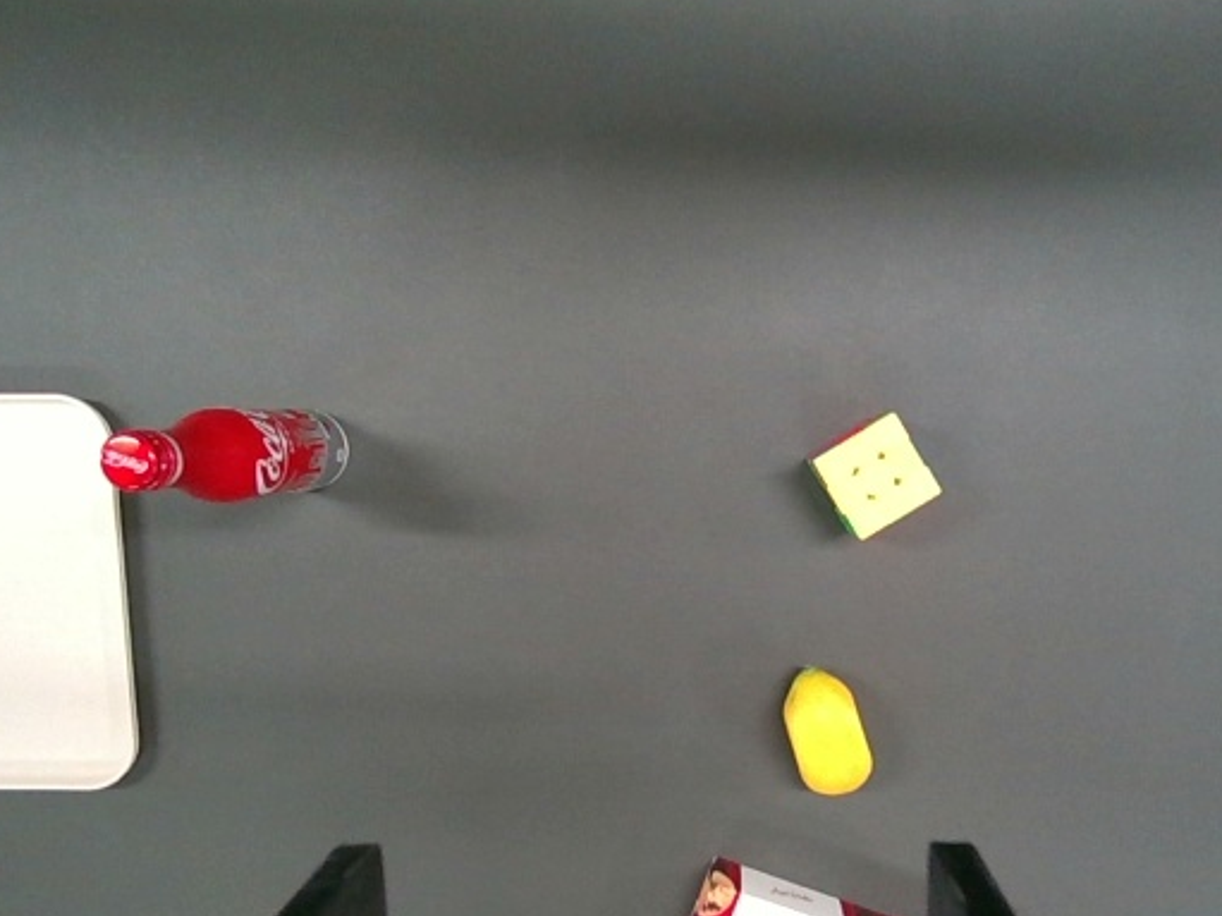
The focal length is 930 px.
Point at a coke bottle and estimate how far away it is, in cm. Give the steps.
Pixel: (223, 453)
Edges: (223, 410), (223, 501)
Size in the image = 501 - 410 = 91 px
True size ≈ 4.6 cm
Distance = focal length * true size / size in the image = 930 * 4.6 / 91 = 47.0 cm
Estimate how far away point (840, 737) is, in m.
0.559
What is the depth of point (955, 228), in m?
0.577
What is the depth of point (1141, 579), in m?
0.605
